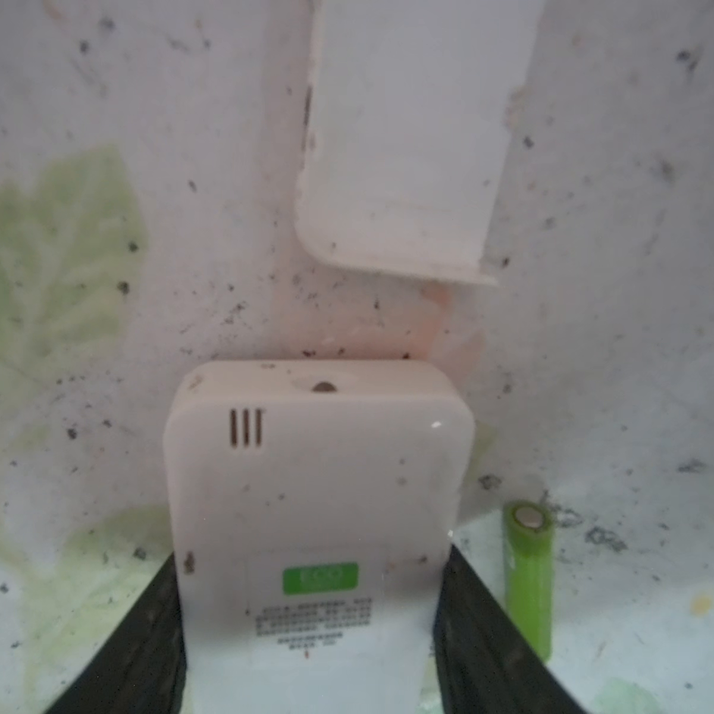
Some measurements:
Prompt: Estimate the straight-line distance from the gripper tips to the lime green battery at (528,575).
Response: 5.2 cm

